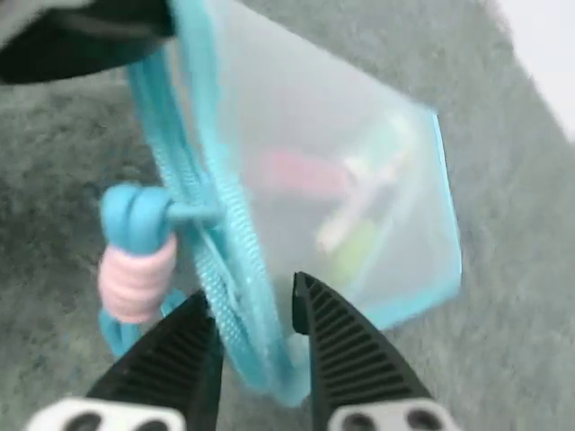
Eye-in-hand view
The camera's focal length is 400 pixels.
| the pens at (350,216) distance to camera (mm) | 219 |
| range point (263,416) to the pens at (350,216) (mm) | 107 |
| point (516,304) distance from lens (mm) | 302 |
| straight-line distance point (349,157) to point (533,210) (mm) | 211 |
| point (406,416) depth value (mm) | 74 |
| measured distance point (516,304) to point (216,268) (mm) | 272 |
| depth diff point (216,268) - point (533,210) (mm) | -238 |
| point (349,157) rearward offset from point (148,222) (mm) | 139 |
